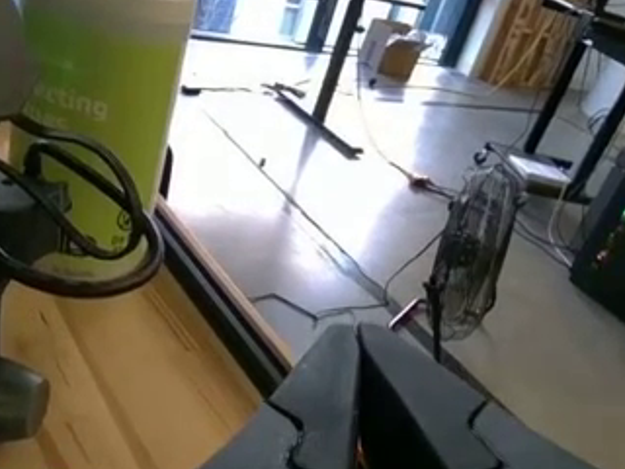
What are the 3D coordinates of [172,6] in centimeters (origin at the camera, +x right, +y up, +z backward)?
(-8.5, 13.8, -38.0)

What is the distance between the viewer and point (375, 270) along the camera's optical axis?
7.523ft

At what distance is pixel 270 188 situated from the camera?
2.62 metres

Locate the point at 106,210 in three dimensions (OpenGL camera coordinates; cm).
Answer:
(-14.1, 1.7, -42.9)

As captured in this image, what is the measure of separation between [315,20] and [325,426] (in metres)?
4.47

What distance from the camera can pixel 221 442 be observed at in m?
0.37

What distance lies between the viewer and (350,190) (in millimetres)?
2845

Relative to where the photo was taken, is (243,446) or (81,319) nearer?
(243,446)

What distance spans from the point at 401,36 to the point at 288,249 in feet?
8.18

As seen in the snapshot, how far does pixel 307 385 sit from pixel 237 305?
38.5 centimetres

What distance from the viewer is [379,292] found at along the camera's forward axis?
2184 mm

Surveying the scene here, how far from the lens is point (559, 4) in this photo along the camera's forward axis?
314.5 centimetres

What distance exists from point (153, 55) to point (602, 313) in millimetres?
2573

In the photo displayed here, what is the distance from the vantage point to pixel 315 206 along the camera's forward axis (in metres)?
2.60

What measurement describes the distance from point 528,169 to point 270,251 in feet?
5.66

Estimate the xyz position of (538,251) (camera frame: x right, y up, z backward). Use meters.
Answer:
(1.033, -0.077, -2.909)

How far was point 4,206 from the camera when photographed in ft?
0.88

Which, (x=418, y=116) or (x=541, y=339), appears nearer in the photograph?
(x=541, y=339)

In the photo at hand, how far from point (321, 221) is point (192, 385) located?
210.3 centimetres

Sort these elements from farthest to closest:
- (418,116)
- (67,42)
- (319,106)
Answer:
(418,116)
(319,106)
(67,42)

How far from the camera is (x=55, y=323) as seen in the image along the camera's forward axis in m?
0.41

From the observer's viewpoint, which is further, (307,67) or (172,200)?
(307,67)

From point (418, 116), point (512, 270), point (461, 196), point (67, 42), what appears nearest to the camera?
point (67, 42)
